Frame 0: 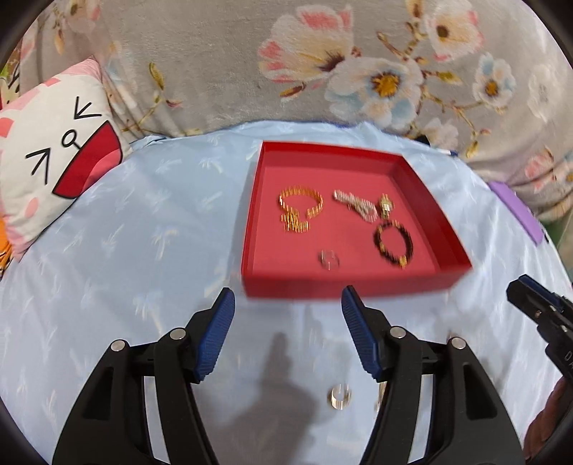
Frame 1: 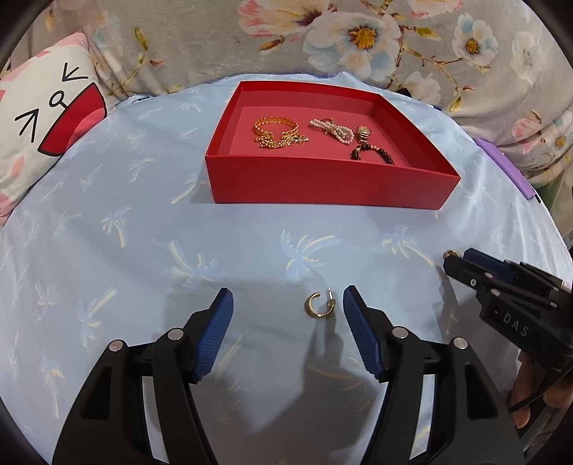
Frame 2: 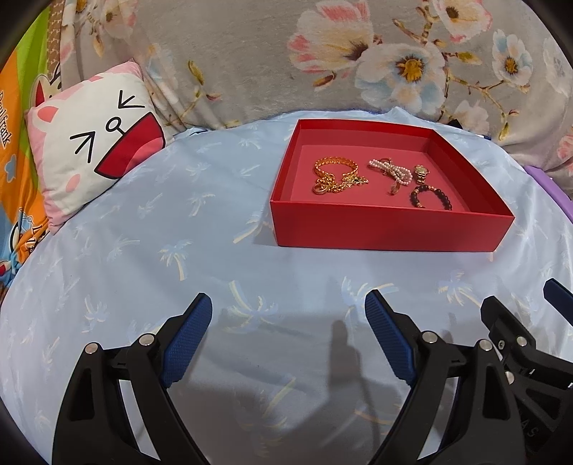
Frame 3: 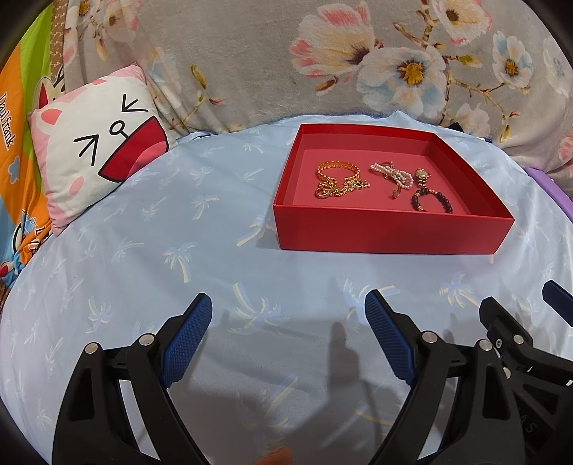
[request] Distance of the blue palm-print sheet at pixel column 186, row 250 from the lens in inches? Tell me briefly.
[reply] Somewhere near 8.2 inches.
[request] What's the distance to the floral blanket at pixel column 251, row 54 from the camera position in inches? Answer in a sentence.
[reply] Its depth is about 13.7 inches.
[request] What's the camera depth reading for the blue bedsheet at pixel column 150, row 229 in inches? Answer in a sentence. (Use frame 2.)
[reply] The blue bedsheet at pixel column 150, row 229 sits about 9.1 inches away.
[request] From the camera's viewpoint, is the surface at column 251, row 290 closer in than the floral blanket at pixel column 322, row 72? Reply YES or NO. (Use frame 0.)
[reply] YES
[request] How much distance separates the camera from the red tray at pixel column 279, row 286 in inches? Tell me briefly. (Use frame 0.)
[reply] About 7.0 inches.
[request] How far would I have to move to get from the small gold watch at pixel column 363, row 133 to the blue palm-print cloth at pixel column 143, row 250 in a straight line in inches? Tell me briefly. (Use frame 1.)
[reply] Approximately 11.5 inches.
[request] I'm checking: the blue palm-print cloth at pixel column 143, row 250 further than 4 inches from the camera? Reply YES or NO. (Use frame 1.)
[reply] YES
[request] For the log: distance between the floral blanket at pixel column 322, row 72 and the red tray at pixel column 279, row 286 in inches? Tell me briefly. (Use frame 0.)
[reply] Just about 15.9 inches.
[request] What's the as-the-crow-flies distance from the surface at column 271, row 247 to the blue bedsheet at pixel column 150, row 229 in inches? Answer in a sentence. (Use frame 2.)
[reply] It's about 6.2 inches.
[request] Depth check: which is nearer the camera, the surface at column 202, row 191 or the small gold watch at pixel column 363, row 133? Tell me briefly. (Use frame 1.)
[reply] Should be the surface at column 202, row 191.
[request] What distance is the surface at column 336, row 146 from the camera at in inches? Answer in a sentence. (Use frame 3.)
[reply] The depth is 13.9 inches.
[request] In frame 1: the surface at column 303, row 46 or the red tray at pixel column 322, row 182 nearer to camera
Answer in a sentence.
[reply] That's the red tray at pixel column 322, row 182.
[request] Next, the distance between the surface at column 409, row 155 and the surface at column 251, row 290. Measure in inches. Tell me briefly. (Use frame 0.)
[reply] 16.0 inches
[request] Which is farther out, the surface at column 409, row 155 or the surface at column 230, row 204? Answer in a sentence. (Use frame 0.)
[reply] The surface at column 409, row 155, it's more distant.
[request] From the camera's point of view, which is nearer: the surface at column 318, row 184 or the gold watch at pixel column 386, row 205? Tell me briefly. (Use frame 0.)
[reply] the gold watch at pixel column 386, row 205
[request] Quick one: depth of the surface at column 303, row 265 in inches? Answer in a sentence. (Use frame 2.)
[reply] The surface at column 303, row 265 sits about 7.0 inches away.
